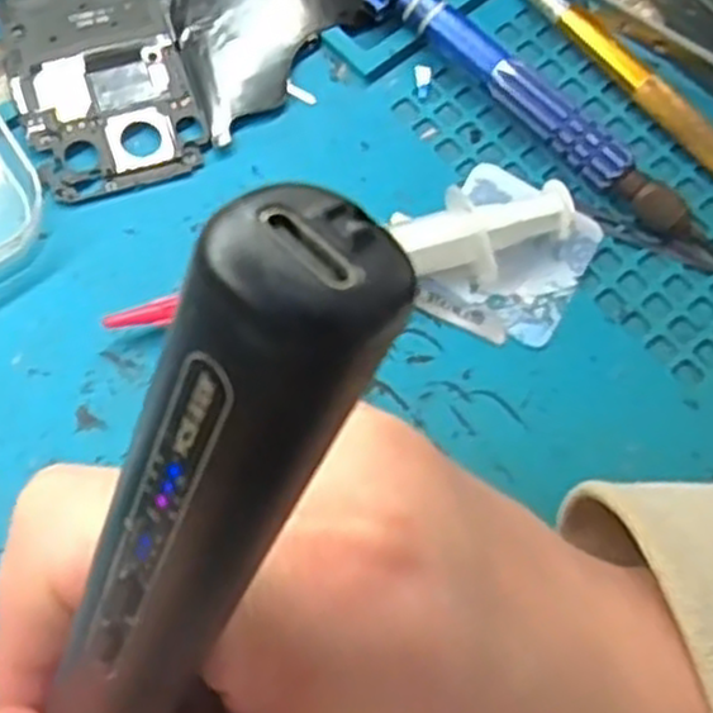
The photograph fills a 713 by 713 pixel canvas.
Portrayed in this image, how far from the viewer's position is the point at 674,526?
7.24 inches

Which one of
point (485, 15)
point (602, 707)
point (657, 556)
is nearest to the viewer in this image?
point (602, 707)

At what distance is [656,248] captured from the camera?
25.1cm

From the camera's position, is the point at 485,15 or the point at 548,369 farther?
the point at 485,15

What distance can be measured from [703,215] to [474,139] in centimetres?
6.2

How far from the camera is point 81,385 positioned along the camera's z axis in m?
0.214

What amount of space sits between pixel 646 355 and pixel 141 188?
0.130 m

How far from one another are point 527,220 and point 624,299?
3.2 centimetres

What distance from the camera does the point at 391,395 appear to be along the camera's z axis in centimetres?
22.8

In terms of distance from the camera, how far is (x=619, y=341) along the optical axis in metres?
0.242

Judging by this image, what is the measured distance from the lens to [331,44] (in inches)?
9.99

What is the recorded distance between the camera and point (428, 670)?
129mm

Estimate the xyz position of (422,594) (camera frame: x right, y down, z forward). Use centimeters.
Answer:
(0.8, 3.1, 13.0)

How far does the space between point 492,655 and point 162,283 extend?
126 millimetres

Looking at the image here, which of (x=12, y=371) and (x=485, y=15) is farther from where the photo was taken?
(x=485, y=15)

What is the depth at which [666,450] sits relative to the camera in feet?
0.769

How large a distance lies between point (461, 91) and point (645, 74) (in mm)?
47

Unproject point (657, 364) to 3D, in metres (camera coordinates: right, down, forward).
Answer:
(0.070, 0.001, 0.241)

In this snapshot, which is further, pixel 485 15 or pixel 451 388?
pixel 485 15

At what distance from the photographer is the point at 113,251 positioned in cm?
22.6

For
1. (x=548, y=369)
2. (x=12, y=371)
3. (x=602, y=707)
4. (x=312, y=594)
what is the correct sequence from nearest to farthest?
(x=312, y=594), (x=602, y=707), (x=12, y=371), (x=548, y=369)

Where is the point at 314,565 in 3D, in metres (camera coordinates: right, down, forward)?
(-0.006, 0.027, 0.127)

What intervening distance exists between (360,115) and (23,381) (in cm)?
11.3
